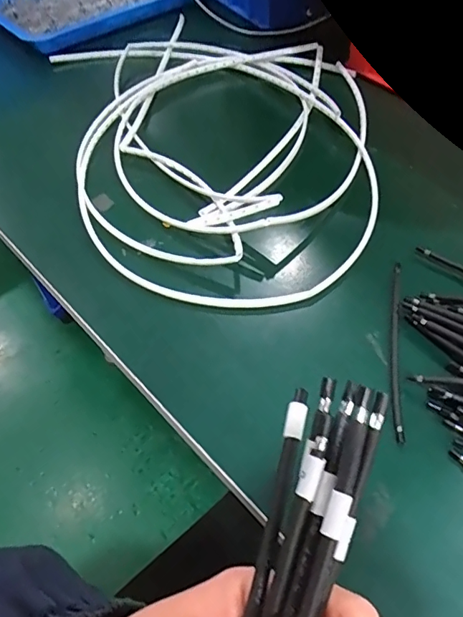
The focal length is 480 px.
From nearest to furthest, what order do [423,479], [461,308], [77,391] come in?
1. [423,479]
2. [461,308]
3. [77,391]

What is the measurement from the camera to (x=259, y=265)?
0.427 metres

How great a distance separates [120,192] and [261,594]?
41.7cm

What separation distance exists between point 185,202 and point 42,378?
3.056 ft

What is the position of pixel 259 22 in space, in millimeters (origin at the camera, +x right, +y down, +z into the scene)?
(42, -434, 731)

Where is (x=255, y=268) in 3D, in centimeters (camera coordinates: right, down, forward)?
(2.1, -3.6, 42.6)

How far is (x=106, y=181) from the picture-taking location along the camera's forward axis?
1.671 ft

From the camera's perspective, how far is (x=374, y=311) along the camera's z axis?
385mm

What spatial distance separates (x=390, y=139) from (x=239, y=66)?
0.772 feet

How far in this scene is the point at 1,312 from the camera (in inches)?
54.83

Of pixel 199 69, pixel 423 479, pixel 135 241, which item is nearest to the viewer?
pixel 423 479

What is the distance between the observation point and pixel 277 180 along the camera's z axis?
1.633 feet

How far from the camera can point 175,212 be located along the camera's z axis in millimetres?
467

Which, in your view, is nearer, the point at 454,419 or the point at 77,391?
the point at 454,419

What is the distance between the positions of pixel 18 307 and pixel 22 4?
32.53 inches

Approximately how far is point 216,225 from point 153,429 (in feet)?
2.530

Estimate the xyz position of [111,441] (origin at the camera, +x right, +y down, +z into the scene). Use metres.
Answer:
(-0.285, 0.316, 1.147)

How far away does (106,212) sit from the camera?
479mm

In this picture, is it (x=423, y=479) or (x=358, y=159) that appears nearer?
(x=423, y=479)

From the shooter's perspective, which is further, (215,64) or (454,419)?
(215,64)

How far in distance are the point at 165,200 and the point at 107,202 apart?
0.060 meters

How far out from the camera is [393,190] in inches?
18.59

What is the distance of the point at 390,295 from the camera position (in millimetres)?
392
